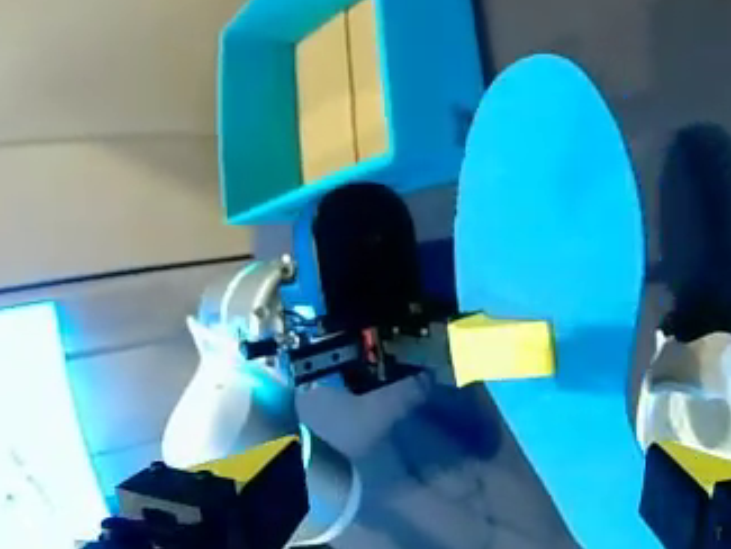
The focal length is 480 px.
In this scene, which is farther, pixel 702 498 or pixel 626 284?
pixel 626 284

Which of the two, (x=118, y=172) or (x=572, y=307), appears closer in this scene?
(x=572, y=307)

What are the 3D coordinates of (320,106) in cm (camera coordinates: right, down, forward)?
(-7.5, -24.8, 68.1)

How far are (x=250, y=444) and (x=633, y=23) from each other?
1.539ft

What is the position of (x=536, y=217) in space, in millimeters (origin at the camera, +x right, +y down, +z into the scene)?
(64, -22, 171)

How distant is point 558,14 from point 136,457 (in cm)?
206.4

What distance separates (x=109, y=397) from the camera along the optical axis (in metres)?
1.621

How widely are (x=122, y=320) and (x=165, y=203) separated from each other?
0.533 meters

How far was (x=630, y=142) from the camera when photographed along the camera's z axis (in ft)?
1.123

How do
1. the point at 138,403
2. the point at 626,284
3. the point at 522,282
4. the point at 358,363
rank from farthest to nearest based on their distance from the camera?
1. the point at 138,403
2. the point at 358,363
3. the point at 522,282
4. the point at 626,284

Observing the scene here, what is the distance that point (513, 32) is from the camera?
41.8 centimetres

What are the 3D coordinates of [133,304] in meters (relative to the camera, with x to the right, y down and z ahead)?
(-0.917, 0.114, 1.699)

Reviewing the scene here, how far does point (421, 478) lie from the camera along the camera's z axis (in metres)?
0.617

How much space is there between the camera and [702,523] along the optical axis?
69 mm

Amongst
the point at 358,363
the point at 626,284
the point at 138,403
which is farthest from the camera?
the point at 138,403

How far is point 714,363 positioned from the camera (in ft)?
0.756

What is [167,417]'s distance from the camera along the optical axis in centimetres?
180.9

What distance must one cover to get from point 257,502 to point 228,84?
0.685 meters

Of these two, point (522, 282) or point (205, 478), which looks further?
point (522, 282)

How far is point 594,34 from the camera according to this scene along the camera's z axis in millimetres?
351

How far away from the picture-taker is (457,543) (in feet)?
1.901

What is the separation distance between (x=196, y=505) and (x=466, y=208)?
16.5 cm

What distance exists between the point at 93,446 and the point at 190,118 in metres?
1.522
